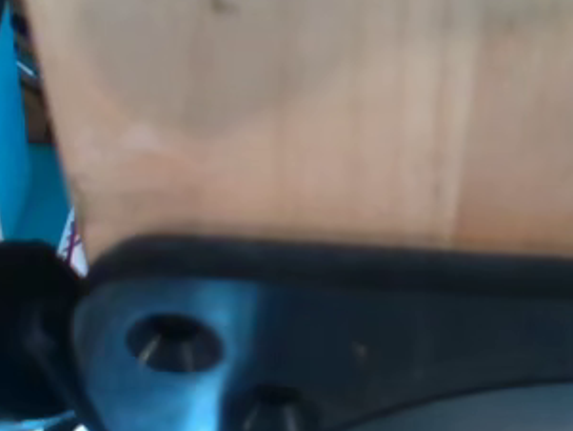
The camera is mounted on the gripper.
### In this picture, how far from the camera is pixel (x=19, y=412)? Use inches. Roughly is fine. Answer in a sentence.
The camera is 6 in from pixel (x=19, y=412).

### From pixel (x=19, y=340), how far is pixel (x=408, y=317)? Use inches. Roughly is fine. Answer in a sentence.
It's about 2 in.

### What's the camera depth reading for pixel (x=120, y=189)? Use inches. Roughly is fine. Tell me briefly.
Roughly 5 in.

